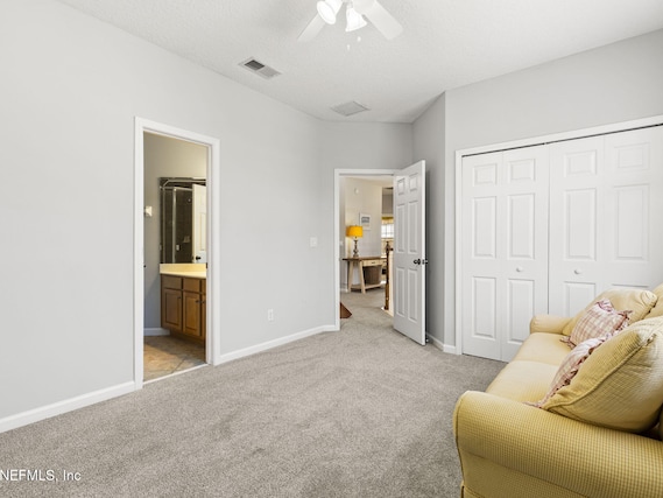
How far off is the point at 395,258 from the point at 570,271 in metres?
2.01

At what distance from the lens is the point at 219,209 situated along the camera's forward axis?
3.34 m

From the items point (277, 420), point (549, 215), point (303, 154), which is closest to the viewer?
point (277, 420)

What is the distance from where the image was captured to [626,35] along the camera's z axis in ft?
9.12

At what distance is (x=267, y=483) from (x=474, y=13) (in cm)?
310

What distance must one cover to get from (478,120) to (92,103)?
3.32 meters

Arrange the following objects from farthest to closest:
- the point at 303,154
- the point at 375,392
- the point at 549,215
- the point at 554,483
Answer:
1. the point at 303,154
2. the point at 549,215
3. the point at 375,392
4. the point at 554,483

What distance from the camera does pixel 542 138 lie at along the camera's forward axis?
3201 millimetres

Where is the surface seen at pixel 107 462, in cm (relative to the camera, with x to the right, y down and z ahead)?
(-113, 108, 179)

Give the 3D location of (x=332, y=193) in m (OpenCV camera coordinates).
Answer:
(0.01, -0.72, 4.64)

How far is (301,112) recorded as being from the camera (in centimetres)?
430

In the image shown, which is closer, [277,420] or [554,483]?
[554,483]

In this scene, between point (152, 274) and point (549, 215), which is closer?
point (549, 215)

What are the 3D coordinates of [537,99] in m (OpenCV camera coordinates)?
(1.84, -1.33, 3.24)

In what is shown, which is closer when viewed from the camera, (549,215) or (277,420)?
(277,420)

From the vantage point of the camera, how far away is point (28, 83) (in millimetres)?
2186

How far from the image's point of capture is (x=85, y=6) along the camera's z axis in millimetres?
2364

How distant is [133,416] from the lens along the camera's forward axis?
7.49 ft

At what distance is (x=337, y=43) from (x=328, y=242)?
236 centimetres

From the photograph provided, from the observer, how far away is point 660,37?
8.89 feet

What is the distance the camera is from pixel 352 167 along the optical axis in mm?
4666

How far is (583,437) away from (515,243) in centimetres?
264

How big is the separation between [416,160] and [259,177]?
208 cm
